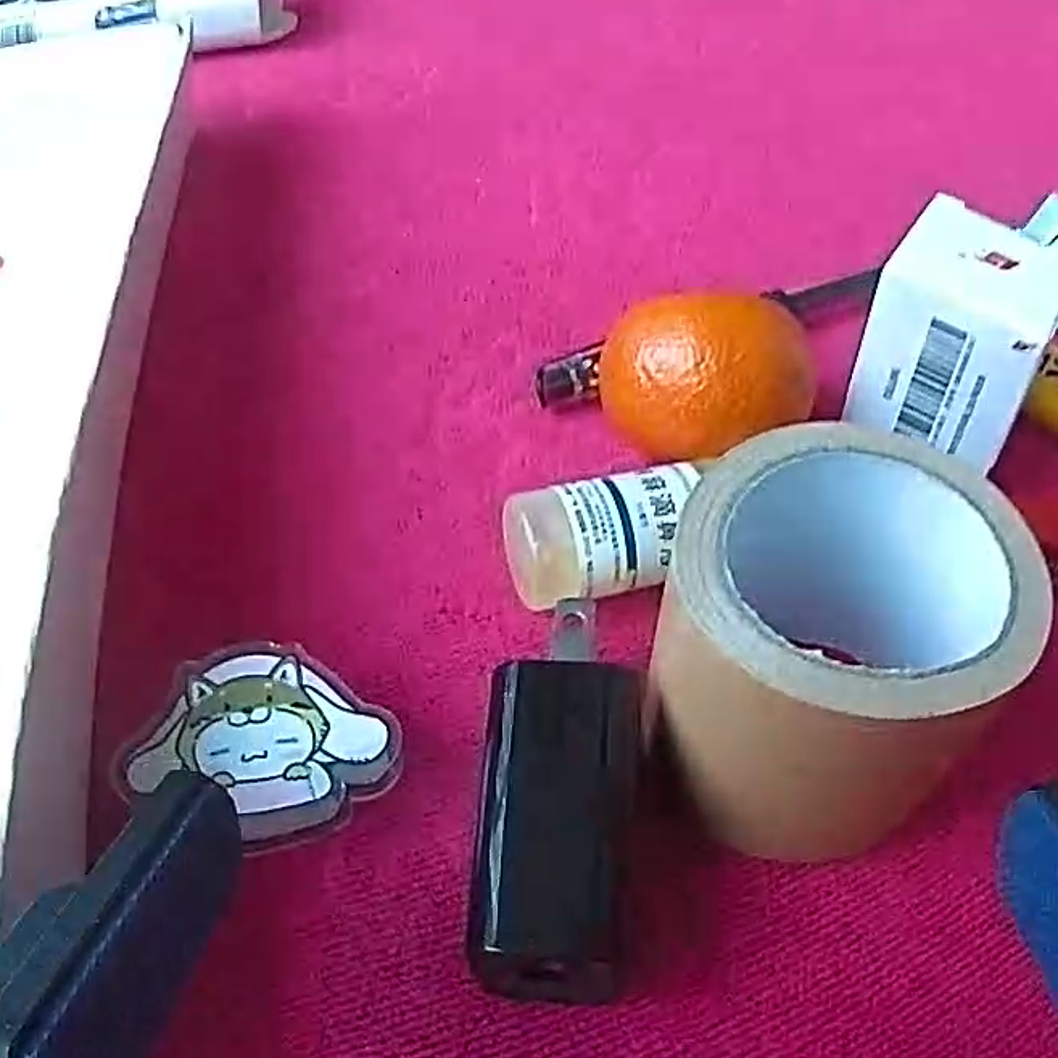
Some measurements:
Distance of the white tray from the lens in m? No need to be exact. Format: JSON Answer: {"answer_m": 0.17}
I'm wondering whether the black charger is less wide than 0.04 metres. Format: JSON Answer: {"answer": true}
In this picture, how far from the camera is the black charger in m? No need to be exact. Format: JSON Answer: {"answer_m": 0.12}
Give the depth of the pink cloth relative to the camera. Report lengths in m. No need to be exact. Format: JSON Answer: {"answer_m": 0.33}
